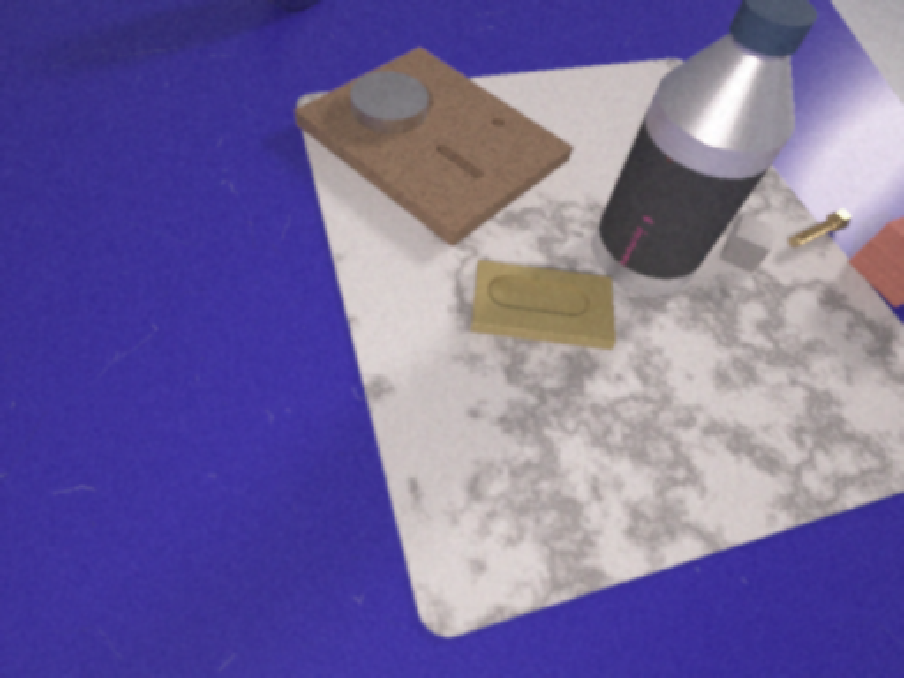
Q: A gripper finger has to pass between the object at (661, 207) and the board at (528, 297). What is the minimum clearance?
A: Approximately 0.006 metres.
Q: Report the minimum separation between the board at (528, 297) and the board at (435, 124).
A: Approximately 0.021 metres.
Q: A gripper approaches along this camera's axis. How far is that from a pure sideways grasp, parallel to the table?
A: Approximately 57 deg.
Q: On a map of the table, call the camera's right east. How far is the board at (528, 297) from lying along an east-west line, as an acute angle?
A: Approximately 5 deg.
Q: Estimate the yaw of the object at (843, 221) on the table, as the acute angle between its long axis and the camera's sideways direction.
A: Approximately 30 deg.
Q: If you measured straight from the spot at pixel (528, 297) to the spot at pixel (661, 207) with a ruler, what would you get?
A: Approximately 0.086 metres.
